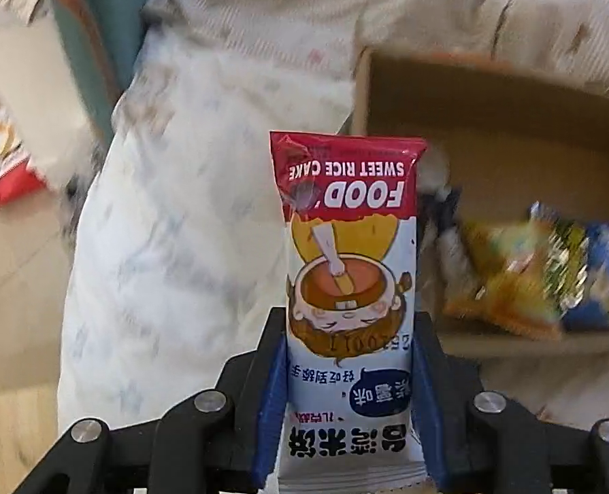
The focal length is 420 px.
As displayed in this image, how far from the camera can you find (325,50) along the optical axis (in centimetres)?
51.6

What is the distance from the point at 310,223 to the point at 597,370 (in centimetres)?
32.0

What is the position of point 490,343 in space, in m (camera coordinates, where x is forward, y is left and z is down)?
(0.238, -0.114, 0.062)

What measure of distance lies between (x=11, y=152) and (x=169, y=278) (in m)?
1.002

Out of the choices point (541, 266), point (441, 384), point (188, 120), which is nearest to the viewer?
point (441, 384)

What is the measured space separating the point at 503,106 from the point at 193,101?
34.5 cm

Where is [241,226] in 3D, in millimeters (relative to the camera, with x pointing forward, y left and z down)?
(365, 55, -17)

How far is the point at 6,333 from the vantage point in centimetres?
78.3

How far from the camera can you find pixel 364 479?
0.102m

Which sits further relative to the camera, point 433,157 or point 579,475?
point 433,157

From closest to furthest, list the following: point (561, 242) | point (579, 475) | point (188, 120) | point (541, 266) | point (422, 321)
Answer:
point (579, 475)
point (422, 321)
point (541, 266)
point (561, 242)
point (188, 120)

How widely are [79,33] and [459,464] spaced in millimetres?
531

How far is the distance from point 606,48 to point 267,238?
0.468 meters

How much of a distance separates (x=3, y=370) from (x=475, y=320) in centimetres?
95.2

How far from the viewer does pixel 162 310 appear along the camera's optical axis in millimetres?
317

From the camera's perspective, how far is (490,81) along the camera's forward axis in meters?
0.253

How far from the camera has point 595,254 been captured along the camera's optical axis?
10.62 inches

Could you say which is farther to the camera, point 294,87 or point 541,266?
point 294,87

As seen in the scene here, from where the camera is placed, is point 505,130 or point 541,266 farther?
point 505,130

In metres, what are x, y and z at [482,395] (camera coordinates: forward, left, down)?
(0.079, -0.036, 0.032)

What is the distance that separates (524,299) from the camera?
0.261 metres

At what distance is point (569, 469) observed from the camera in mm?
60

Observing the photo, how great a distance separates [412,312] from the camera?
0.342 feet
